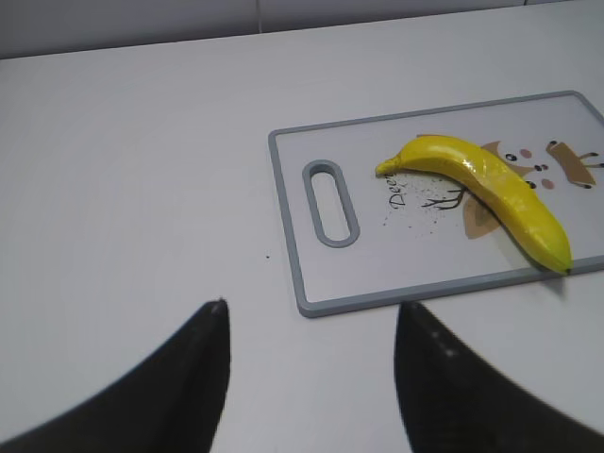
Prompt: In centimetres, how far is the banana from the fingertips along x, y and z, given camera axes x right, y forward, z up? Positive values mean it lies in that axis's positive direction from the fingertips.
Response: (13.8, 31.6, 8.4)

